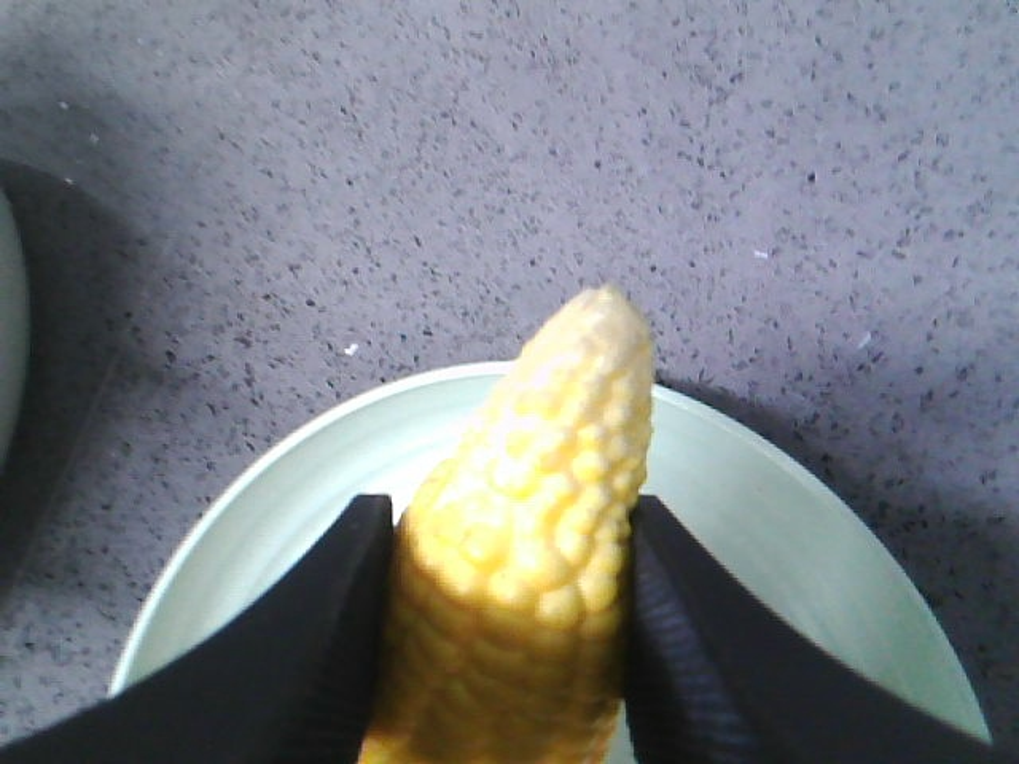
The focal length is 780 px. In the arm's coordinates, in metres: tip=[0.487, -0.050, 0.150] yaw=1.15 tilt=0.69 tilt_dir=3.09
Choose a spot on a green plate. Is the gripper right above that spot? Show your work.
Green plate: pixel (755, 508)
Going straight down, the gripper lands at: (507, 552)
Gap right in the image ≈ 0.039 m
Gap up in the image ≈ 0.012 m
Image right, in the arm's axes = (cos(yaw), sin(yaw)) = (cos(1.15), sin(1.15)) = (0.408, 0.913)
Image up, in the arm's axes = (-sin(yaw), cos(yaw)) = (-0.913, 0.408)
Move = gap right × image right + gap up × image up = 0.039 × (0.408, 0.913) + 0.012 × (-0.913, 0.408) = (0.005, 0.041) m
New position = tip + move = (0.487, -0.050) + (0.005, 0.041) = (0.492, -0.009) m
Distance to move = √(0.005² + 0.041²) = 0.041 m
Lined up (within 0.02 m)? 0.041 ≥ 0.02, so no
